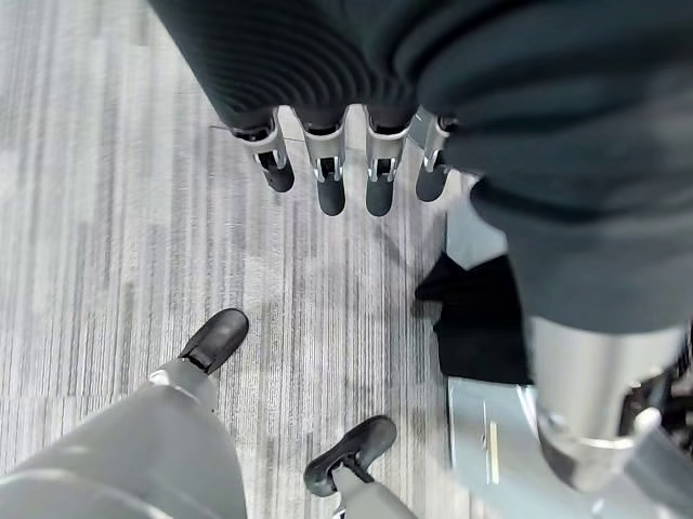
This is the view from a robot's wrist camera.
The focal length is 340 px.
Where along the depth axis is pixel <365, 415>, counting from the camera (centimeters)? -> The depth is 57 cm.
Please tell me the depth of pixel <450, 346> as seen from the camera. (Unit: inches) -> 22 in from the camera.
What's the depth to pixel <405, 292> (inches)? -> About 24 in from the camera.
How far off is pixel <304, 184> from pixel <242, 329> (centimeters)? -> Roughly 26 cm in a straight line.
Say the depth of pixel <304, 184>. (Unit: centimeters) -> Looks like 57 cm.
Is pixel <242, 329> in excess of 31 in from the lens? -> No
